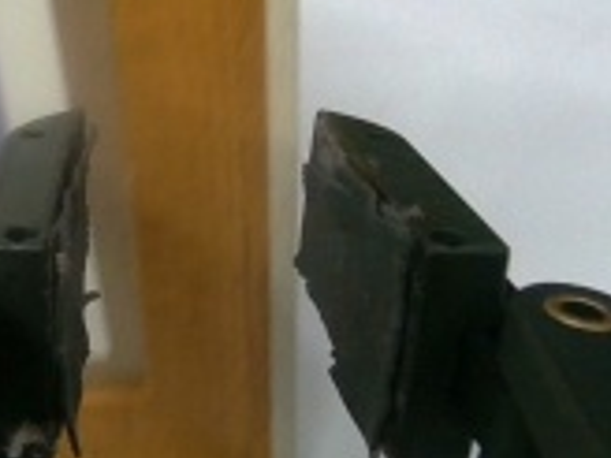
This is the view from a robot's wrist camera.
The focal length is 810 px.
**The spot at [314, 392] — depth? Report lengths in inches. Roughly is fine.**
8

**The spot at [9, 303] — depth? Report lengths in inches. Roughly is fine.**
3

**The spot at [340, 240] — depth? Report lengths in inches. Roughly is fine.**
4

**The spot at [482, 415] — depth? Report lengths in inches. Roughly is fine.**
3

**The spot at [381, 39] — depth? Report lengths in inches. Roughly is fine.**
11

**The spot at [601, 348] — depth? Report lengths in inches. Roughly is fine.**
3

